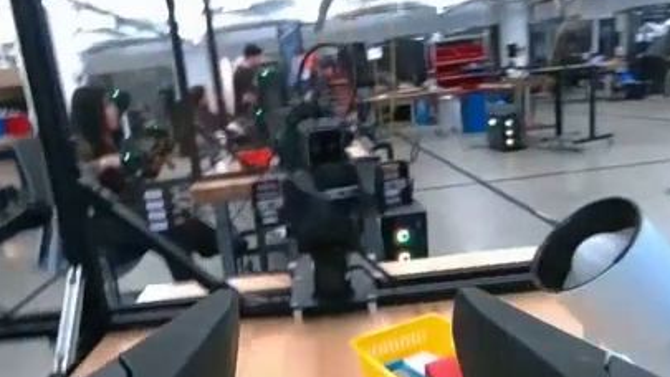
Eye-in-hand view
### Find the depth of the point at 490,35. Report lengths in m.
Approximately 5.699 m.

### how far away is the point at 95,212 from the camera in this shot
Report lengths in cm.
It's 76.2 cm away.

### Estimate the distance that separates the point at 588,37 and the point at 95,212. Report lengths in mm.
Somewhere around 5991 mm.

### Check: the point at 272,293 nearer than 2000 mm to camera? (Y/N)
Y

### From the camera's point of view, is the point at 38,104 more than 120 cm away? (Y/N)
N

